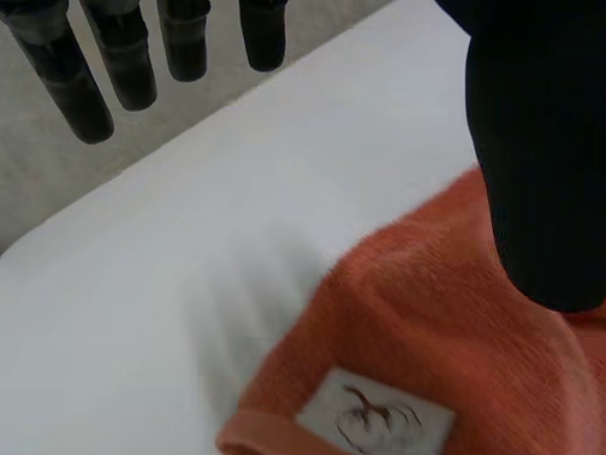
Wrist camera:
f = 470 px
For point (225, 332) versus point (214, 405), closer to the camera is point (214, 405).
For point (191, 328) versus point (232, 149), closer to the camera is point (191, 328).
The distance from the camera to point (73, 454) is 25.8 centimeters.
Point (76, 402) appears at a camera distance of 29.3 centimeters.
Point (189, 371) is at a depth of 27.1 centimeters.
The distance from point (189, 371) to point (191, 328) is 3.7 centimeters.
